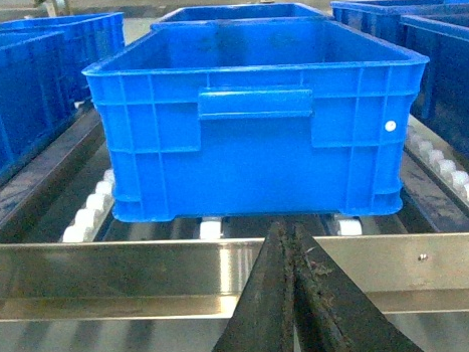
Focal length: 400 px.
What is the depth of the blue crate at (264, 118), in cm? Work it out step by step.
Actual size: about 28.9 cm
Endpoints: (102, 123), (408, 114)
Size in the image = sqrt((408 - 102)^2 + (123 - 114)^2) = 306 px
Depth = focal length * actual size / size in the image = 400 * 28.9 / 306 = 37.8 cm
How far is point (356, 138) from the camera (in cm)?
38.3
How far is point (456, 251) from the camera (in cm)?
37.2
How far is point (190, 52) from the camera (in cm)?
74.9
